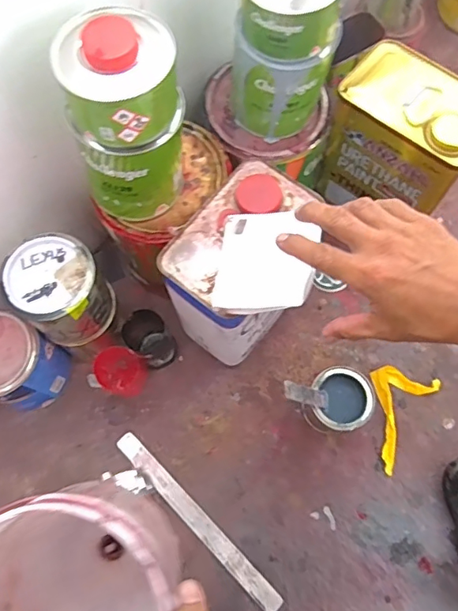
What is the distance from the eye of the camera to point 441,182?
1.920 feet

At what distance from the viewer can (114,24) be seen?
0.404 metres

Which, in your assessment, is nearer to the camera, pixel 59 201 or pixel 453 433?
pixel 59 201

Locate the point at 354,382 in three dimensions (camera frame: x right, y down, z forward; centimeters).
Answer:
(15.3, 9.3, 63.2)

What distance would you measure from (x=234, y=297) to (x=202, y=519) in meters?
0.344

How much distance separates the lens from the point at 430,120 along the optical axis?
0.571m

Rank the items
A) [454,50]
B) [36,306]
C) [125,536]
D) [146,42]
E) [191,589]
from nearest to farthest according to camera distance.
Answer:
1. [125,536]
2. [191,589]
3. [146,42]
4. [36,306]
5. [454,50]

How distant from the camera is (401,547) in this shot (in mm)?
666

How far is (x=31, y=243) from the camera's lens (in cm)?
56.6

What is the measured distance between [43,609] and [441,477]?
552 mm

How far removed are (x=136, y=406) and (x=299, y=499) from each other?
0.250 meters

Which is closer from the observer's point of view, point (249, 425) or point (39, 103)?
point (39, 103)

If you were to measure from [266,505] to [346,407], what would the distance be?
0.576 ft

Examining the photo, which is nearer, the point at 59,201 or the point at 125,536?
the point at 125,536

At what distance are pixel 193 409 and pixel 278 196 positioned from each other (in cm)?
32.9

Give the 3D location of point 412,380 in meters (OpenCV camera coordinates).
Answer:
(0.254, 0.104, 0.724)

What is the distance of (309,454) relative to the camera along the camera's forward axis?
2.299ft

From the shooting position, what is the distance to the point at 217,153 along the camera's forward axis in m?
0.607

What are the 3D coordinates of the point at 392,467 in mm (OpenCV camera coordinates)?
(217, 214, 694)

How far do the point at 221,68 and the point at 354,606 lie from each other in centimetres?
69.0

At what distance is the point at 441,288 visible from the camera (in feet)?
1.228

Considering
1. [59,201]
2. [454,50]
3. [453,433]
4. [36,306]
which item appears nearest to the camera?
[36,306]

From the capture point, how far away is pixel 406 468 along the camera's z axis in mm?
693
